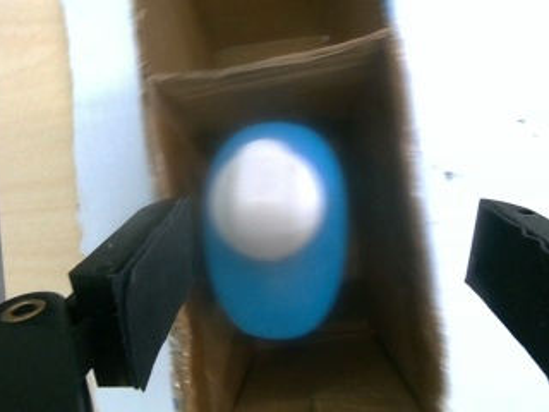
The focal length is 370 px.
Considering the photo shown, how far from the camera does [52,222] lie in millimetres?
336

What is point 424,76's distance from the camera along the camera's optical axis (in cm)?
30.0

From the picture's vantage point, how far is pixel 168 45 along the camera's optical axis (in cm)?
17.8

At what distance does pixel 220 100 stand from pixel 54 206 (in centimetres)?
24.7

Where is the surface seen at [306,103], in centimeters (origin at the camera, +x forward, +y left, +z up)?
(18.2, -1.6, 5.0)

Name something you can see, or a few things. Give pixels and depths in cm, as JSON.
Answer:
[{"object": "white round cap", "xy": [275, 227], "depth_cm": 10.9}]

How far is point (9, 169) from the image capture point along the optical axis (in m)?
0.344

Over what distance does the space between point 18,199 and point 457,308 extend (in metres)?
0.384

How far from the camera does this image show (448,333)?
0.927 ft

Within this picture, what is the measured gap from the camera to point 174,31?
19.2cm

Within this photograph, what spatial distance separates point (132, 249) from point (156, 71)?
103mm

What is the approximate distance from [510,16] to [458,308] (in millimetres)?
245

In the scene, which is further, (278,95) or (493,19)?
(493,19)

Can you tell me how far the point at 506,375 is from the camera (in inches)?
10.90

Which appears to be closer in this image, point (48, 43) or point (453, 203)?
point (453, 203)

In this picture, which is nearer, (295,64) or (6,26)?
(295,64)

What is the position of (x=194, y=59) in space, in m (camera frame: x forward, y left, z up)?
(0.234, 0.049, 0.091)

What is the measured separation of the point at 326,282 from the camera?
0.134 metres
